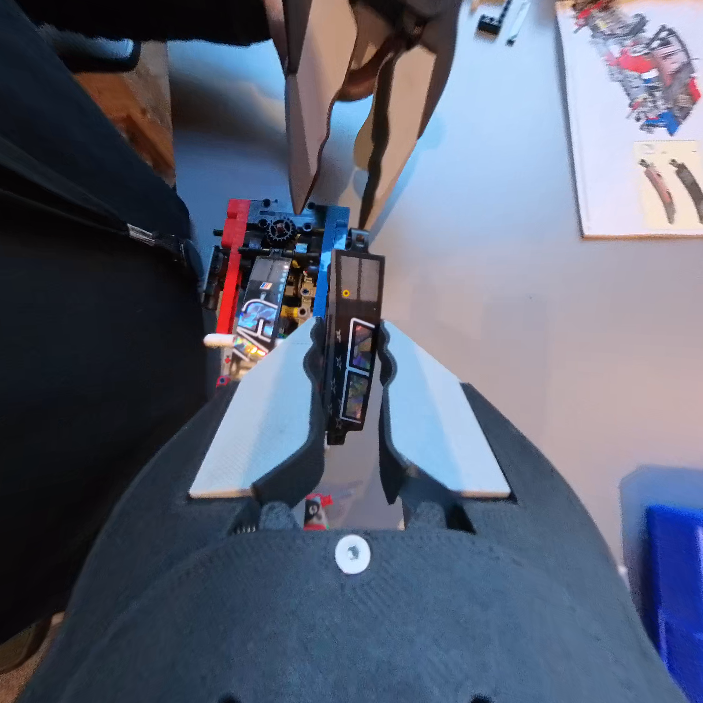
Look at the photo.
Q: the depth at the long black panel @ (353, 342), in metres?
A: About 0.132 metres.
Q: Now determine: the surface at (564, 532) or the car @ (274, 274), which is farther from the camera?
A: My answer is the car @ (274, 274).
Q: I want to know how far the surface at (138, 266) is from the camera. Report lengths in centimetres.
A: Roughly 17.2 centimetres.
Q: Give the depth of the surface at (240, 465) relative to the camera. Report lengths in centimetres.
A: About 6.8 centimetres.
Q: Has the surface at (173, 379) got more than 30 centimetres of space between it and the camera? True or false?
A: false
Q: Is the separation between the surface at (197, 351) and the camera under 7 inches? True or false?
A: false
